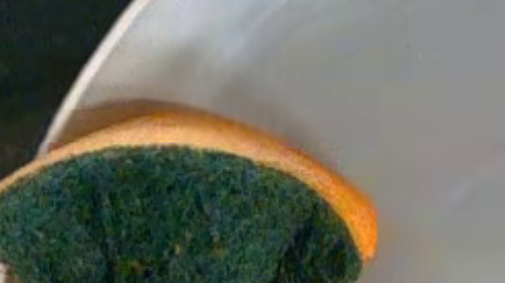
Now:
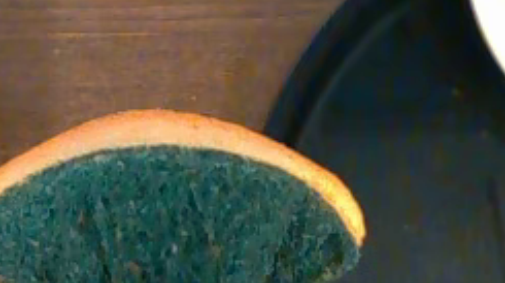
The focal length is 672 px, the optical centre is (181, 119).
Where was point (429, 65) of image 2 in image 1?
out of view
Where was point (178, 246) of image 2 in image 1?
moved
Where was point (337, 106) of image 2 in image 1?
out of view
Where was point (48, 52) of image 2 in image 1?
out of view
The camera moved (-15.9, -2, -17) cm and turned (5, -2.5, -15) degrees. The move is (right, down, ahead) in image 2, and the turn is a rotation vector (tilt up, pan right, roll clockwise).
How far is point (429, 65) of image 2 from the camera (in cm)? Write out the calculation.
Match in image 1: out of view, so can't triangulate
Depth ~ 30.3 cm
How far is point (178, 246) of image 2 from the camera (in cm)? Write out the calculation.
Match in image 1: it moved, so can't triangulate
Depth ~ 7.5 cm
